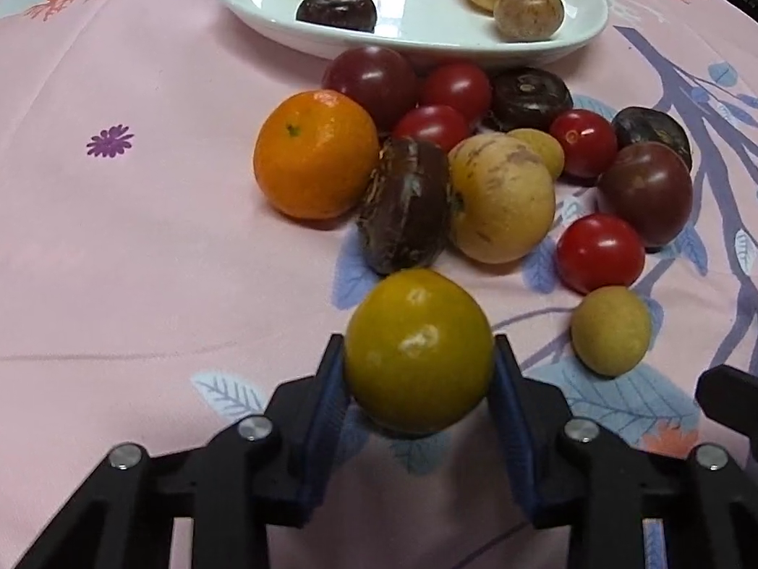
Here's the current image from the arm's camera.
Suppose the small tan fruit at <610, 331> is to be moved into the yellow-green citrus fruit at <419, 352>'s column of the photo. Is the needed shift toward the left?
yes
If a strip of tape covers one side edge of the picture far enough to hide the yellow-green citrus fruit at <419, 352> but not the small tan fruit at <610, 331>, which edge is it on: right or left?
left
